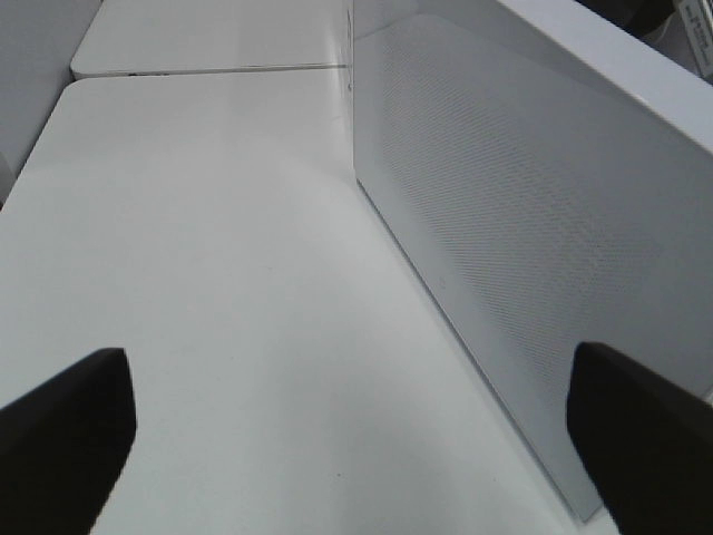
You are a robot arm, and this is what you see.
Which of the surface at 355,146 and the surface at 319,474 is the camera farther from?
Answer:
surface at 355,146
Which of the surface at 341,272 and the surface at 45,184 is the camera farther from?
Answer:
surface at 45,184
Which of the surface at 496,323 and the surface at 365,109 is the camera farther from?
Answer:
surface at 365,109
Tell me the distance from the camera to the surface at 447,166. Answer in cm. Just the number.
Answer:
35.3
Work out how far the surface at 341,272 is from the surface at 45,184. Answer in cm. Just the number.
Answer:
31.8
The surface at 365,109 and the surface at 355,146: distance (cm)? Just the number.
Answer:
5.9
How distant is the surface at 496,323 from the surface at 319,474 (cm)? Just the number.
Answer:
14.7
